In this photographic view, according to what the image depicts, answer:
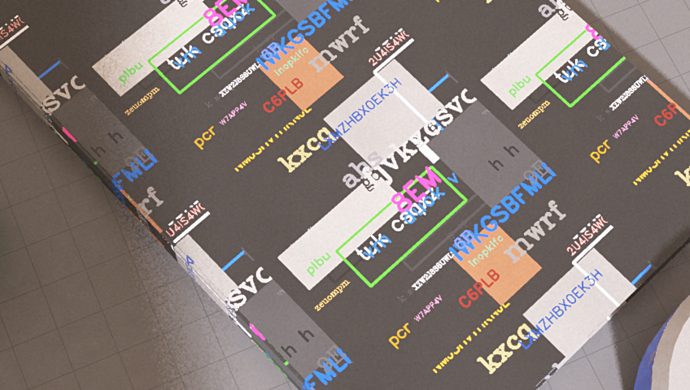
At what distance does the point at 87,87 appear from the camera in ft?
1.52

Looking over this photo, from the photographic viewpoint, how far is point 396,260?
0.44 metres

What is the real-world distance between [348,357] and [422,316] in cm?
2.6

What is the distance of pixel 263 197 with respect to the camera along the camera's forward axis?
0.45 metres

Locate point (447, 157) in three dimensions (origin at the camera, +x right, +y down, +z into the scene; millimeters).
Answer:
(32, -12, 456)

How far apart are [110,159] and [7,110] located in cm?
4.7

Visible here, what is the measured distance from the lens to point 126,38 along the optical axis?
1.539ft

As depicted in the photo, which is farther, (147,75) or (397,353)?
(147,75)

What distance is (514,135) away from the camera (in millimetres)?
459

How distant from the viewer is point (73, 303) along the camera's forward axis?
0.45 metres

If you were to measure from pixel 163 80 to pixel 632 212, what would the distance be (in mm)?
154

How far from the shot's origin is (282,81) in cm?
46.5

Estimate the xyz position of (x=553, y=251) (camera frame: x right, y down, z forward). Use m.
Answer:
(0.064, 0.017, 0.446)

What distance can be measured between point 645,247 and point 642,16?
0.09 m

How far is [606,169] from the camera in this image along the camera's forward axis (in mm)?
456

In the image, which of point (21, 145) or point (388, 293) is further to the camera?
point (21, 145)

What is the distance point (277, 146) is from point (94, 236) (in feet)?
0.21

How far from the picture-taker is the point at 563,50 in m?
0.47

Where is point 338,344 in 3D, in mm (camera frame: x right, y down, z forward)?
(-2, 45, 434)

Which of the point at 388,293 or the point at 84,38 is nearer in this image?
the point at 388,293

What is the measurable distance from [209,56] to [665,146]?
0.487 feet
